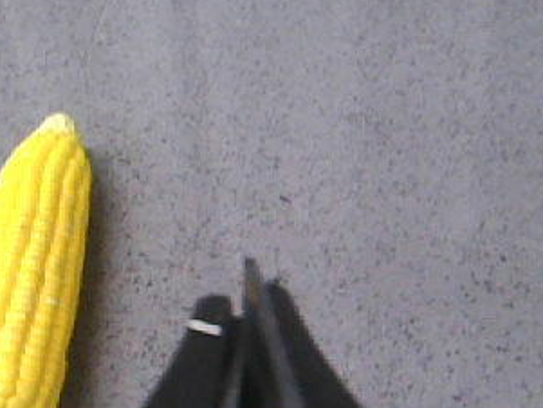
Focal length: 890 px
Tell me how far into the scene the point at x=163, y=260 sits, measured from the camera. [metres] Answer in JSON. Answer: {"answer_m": 0.394}
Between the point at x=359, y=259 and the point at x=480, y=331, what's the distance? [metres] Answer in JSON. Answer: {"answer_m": 0.059}
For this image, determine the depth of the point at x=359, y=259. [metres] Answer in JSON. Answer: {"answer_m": 0.389}
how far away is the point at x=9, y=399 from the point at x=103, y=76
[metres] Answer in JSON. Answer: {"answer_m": 0.259}
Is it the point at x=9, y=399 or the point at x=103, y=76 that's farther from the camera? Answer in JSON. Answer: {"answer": "point at x=103, y=76"}
